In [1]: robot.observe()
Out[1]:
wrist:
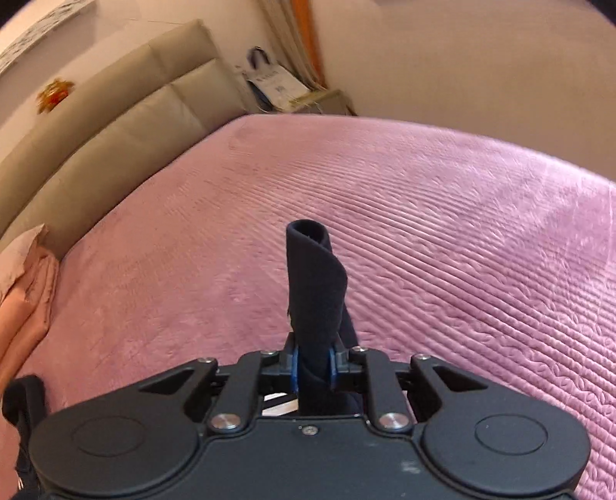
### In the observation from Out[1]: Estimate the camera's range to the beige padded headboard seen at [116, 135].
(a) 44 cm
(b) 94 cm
b

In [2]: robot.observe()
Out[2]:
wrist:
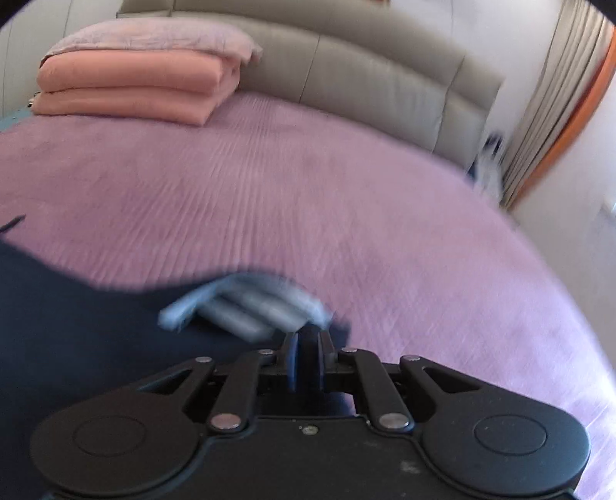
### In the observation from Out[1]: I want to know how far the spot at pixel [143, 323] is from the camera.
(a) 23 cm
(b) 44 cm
b

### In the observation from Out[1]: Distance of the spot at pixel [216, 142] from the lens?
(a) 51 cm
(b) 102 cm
b

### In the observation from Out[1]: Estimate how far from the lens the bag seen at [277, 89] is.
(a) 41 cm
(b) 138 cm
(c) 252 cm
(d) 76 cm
b

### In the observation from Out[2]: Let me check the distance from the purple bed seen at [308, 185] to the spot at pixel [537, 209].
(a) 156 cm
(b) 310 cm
a

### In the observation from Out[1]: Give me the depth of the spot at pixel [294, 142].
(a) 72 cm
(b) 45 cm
a

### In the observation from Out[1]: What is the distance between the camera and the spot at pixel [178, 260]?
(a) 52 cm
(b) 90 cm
a

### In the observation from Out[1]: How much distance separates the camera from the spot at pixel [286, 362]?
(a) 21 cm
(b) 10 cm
b

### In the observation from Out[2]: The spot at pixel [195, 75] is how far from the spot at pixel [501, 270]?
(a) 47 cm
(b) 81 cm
b

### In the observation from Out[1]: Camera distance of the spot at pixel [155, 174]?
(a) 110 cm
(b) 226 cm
a

